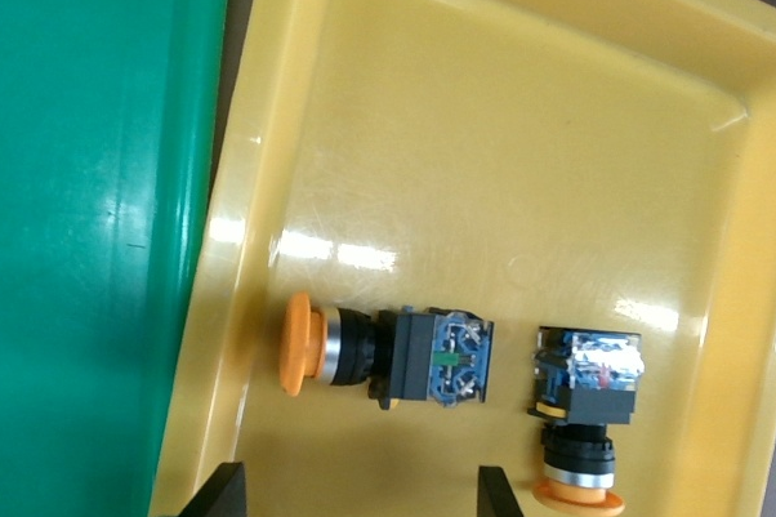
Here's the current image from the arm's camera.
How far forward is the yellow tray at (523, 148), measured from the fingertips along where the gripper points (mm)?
75 mm
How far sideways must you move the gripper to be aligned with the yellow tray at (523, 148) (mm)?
Right 68 mm
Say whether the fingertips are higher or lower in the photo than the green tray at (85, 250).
Lower
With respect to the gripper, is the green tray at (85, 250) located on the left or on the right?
Left
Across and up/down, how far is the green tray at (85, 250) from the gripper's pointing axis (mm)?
Left 104 mm, up 77 mm
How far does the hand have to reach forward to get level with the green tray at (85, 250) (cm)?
2.9 cm
